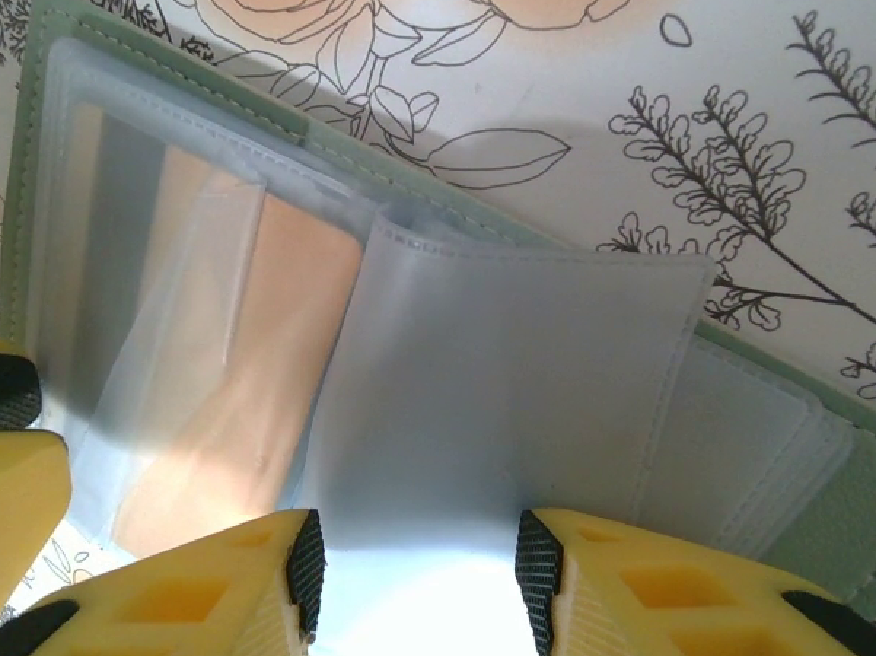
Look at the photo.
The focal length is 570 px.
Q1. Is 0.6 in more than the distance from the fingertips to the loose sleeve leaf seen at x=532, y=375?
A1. no

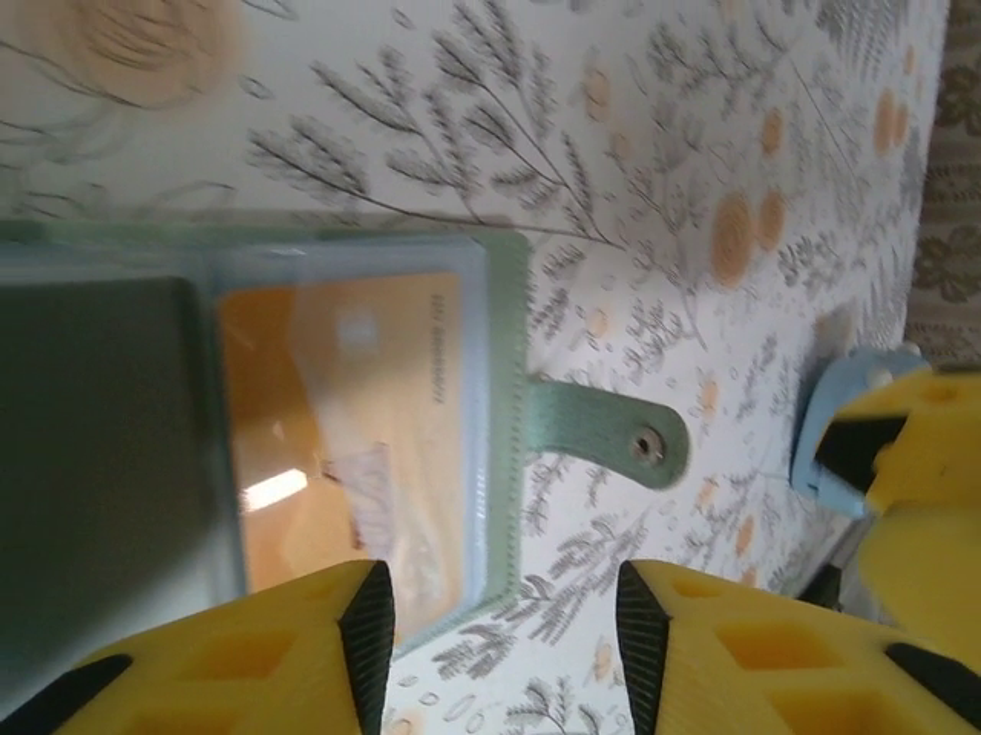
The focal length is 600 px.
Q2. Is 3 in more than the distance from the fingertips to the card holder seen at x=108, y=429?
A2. yes

